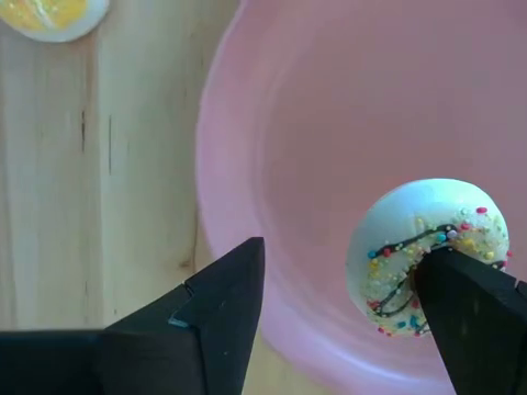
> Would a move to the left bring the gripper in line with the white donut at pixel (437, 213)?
no
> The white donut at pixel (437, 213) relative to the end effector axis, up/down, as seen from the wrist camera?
0.02m up
